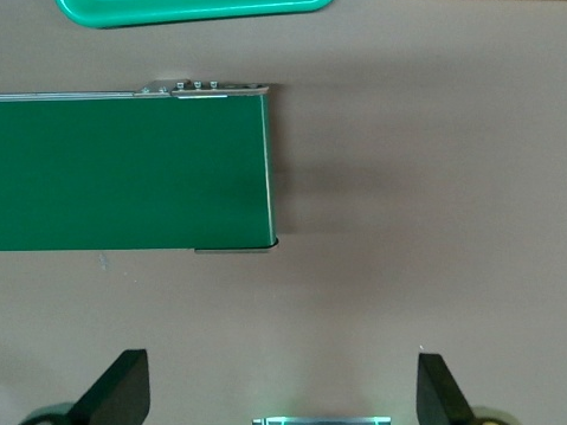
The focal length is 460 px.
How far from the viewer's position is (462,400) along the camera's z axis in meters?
0.12

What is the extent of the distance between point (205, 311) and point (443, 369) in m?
0.48

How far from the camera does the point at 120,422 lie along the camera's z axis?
0.13 m

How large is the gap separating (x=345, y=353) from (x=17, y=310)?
1.378 feet

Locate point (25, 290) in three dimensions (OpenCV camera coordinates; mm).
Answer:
(-317, 96, 589)

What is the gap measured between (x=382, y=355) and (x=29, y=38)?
53.5cm

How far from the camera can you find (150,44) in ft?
1.45

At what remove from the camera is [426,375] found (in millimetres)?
133

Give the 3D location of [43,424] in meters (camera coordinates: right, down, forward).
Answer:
(-0.056, 0.050, 0.112)

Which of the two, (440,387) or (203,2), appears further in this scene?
(203,2)

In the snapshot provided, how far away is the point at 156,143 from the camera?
41.4cm

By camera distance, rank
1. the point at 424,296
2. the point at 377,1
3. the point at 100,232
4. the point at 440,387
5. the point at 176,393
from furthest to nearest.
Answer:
1. the point at 176,393
2. the point at 424,296
3. the point at 100,232
4. the point at 377,1
5. the point at 440,387

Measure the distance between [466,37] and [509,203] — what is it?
187 millimetres

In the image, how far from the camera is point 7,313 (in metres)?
0.61

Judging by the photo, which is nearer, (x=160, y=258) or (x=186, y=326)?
(x=160, y=258)

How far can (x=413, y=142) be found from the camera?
1.522ft

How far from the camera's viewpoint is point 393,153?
1.544ft

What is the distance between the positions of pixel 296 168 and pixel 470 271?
241 millimetres

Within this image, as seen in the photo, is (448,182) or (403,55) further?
(448,182)

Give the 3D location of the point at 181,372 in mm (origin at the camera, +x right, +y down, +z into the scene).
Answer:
(-136, 214, 632)

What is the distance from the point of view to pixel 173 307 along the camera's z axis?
585mm

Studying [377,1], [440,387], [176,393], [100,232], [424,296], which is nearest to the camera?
[440,387]

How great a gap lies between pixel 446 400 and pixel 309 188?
1.271 ft
